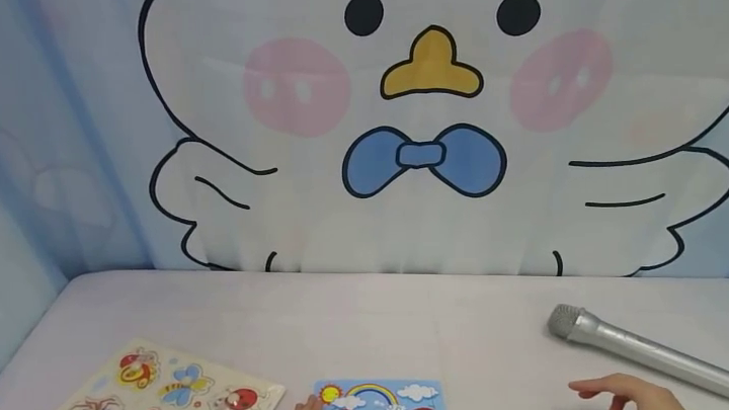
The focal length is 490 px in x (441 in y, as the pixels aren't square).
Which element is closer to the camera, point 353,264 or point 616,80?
point 616,80

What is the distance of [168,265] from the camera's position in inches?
27.87

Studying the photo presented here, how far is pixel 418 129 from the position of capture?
61.7 centimetres

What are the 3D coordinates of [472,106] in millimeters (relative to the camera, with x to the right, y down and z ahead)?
(125, -124, 588)

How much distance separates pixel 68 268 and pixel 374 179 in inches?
19.06

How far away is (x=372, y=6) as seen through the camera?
19.80 inches

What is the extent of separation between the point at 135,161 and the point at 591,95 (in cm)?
53.6

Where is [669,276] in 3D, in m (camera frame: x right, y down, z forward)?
(0.447, 0.116, 0.719)

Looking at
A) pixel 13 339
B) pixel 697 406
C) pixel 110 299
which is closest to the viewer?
pixel 697 406

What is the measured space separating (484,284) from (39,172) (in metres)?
0.63

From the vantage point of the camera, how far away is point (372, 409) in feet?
1.72

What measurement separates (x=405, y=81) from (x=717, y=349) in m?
0.51

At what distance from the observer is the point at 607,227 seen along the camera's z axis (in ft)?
2.24

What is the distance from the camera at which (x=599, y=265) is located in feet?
2.37

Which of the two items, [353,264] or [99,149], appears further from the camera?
[353,264]

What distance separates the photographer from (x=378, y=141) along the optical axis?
1.999ft

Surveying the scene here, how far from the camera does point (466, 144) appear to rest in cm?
62.1

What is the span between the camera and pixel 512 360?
0.59m

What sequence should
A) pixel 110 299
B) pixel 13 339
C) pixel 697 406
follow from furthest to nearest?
pixel 110 299 > pixel 13 339 > pixel 697 406

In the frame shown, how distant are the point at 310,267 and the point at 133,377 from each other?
0.29 m

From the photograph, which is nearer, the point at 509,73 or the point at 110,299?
the point at 509,73

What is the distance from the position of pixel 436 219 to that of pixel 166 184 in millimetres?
372

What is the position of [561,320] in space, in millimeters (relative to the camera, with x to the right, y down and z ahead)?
(246, 160, 602)
